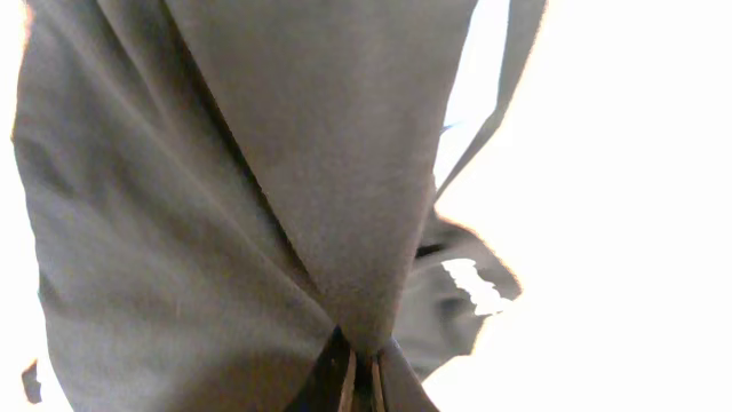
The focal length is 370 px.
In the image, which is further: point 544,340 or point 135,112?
point 544,340

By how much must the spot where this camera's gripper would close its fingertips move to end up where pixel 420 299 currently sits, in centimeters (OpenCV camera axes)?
(4.2, 3.8, 19.4)

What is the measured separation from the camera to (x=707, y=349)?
1.174ft

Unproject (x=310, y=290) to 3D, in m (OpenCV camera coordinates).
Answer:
(-0.032, 0.046, 0.207)

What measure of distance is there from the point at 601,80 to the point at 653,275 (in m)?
0.183

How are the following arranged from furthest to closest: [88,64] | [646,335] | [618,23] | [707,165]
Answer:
1. [646,335]
2. [707,165]
3. [618,23]
4. [88,64]

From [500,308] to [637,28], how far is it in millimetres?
239

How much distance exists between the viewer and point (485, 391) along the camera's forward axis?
0.338m

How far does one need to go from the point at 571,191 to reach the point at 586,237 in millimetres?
44

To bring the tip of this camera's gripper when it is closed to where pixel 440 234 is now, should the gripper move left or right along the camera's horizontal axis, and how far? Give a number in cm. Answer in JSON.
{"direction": "right", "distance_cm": 5.8}

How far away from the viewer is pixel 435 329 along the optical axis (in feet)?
0.991

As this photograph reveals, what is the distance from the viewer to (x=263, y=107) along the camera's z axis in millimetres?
201

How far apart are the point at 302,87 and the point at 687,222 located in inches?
13.57

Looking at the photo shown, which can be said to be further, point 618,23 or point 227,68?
point 618,23

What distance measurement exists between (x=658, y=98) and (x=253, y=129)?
0.305 m

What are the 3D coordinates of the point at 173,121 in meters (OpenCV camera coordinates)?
(-0.104, -0.046, 0.199)

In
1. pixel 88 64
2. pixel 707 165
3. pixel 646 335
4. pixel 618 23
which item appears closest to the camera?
pixel 88 64

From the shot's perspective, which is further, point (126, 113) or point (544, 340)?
point (544, 340)

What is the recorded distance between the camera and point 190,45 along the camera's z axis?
19.5 cm

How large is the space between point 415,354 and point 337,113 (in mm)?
208

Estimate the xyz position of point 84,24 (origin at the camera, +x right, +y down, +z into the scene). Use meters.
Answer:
(-0.146, -0.094, 0.190)

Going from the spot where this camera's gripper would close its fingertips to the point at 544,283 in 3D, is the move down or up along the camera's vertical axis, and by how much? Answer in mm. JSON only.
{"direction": "down", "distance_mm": 32}

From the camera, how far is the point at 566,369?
34.3cm

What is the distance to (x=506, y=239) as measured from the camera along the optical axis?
301 mm

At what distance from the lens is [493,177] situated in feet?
0.940

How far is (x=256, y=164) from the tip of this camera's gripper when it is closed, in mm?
137

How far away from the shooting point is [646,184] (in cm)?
30.5
